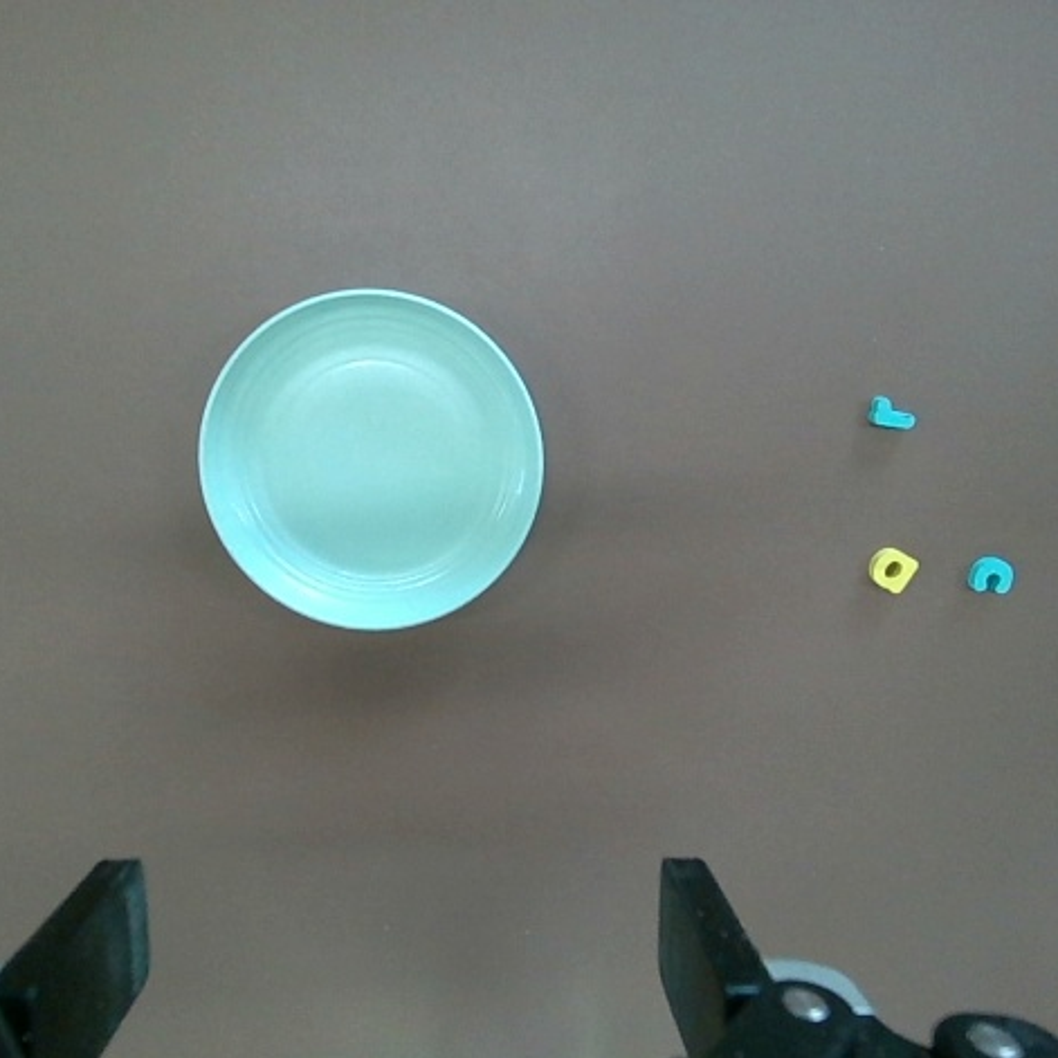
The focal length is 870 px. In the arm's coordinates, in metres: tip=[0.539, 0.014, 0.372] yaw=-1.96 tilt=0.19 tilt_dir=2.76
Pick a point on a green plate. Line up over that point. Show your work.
Green plate: pixel (371, 448)
Spot straight below the gripper: (441, 484)
Error right in the picture ~ -0.041 m
Error up in the picture ~ 0.023 m
Picture right, in the arm's axes = (cos(yaw), sin(yaw)) = (cos(-1.96), sin(-1.96)) = (-0.379, -0.925)
Picture up, in the arm's axes = (-sin(yaw), cos(yaw)) = (0.925, -0.379)
Move = error right * picture right + error up * picture up = -0.041 * (-0.379, -0.925) + 0.023 * (0.925, -0.379) = (0.037, 0.029) m
Goal = tip + move = (0.539, 0.014) + (0.037, 0.029) = (0.576, 0.043) m
Length of the move = sqrt(0.037**2 + 0.029**2) = 0.047 m
Lined up before moving (within 0.02 m)? 0.047 >= 0.02, so no
